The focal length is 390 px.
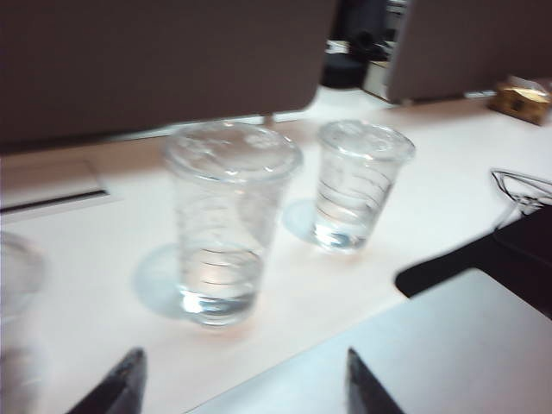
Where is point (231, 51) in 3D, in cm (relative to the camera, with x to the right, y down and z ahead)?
(-7.7, -23.5, 58.8)

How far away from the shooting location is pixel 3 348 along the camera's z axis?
0.907ft

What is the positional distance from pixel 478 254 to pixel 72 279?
41.8 cm

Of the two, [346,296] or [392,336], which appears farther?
[346,296]

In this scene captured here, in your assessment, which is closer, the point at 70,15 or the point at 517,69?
the point at 70,15

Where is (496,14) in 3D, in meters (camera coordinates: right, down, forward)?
(0.495, -0.450, 0.911)

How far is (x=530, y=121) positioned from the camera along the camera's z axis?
3.239 ft

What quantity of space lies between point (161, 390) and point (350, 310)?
171 millimetres

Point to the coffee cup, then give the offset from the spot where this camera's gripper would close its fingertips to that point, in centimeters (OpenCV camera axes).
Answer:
(228, 223), offset (-2.7, -2.7, 16.4)

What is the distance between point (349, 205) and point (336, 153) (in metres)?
0.056

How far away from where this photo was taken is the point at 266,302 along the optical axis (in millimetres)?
349

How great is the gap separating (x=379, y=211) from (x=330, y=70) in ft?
2.216

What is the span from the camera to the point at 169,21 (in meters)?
0.513

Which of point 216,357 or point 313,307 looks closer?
point 216,357

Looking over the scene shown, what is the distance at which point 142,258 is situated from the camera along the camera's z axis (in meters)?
0.376

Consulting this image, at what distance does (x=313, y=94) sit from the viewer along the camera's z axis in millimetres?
737

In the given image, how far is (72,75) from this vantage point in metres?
0.485

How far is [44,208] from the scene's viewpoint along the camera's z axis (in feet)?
1.378
